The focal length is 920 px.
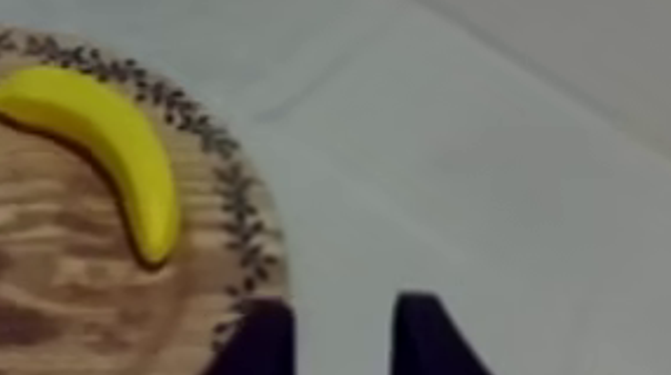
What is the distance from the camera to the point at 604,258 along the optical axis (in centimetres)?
54.6

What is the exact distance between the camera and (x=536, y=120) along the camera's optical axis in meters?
0.617

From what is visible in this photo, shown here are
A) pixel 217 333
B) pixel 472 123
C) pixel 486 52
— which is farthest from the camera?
pixel 486 52

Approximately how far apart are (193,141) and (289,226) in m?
0.071

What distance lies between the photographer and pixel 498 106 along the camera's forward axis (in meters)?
0.616

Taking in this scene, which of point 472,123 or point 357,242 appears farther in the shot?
point 472,123

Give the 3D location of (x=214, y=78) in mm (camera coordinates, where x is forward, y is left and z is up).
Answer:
(554, 74, 66)

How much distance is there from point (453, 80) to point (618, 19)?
0.126 m

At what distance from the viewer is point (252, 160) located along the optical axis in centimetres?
50.0

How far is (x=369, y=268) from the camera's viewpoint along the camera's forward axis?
0.489m

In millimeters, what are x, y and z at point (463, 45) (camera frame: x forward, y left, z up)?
(655, -93, 103)

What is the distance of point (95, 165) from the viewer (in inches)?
18.76

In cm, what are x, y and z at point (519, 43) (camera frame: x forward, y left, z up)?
(65.8, -13.5, 10.6)

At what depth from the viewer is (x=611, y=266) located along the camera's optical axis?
0.544 meters

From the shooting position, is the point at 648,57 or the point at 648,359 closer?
the point at 648,359

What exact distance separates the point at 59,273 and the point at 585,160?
356 millimetres

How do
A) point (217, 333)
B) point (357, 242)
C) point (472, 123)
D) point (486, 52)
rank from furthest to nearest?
point (486, 52)
point (472, 123)
point (357, 242)
point (217, 333)

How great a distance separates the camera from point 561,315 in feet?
1.659

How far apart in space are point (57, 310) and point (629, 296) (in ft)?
1.078

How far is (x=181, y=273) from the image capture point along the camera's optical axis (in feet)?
1.458

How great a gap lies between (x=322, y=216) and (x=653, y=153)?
27.4 centimetres

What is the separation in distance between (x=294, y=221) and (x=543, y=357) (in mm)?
154

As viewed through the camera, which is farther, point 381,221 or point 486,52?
point 486,52
